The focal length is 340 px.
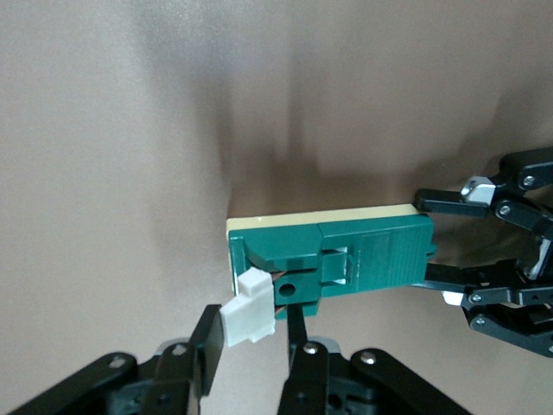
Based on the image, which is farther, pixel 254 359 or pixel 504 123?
pixel 254 359

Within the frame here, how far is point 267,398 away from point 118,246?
173mm

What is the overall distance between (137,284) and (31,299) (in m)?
0.07

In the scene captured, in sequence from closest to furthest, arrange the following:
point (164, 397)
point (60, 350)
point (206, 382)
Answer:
1. point (164, 397)
2. point (206, 382)
3. point (60, 350)

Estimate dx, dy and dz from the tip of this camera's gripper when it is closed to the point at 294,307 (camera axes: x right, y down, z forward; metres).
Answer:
(0.018, -0.012, -0.003)

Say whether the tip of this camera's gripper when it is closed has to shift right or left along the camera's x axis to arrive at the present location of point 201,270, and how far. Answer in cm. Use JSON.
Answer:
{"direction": "left", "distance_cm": 3.8}

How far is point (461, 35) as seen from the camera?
177 mm

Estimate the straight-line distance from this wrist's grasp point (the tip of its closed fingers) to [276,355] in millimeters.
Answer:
103

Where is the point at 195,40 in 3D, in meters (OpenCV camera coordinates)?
(-0.040, -0.082, 0.161)

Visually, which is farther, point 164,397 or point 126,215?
point 126,215

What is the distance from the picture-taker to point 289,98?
0.18m

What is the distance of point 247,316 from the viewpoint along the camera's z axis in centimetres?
15.6

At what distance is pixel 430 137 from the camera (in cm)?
19.8

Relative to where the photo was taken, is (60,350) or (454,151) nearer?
(454,151)

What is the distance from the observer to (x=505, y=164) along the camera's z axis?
19.2cm

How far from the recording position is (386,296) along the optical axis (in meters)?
0.24

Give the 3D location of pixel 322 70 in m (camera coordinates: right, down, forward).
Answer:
(0.023, -0.072, 0.175)

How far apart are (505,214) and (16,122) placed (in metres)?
0.26

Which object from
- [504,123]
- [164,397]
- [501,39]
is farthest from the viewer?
[504,123]

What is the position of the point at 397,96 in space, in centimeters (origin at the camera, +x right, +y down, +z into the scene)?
(6.6, -6.3, 18.5)

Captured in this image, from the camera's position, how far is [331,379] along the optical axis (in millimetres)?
105

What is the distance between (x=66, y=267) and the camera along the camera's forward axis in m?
0.20

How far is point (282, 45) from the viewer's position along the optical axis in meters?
0.17

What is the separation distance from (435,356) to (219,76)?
0.897ft

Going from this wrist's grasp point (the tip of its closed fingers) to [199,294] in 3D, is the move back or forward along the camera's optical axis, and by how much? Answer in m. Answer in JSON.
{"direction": "forward", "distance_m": 0.057}

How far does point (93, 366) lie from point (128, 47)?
13.9 centimetres

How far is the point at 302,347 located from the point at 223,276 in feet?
0.35
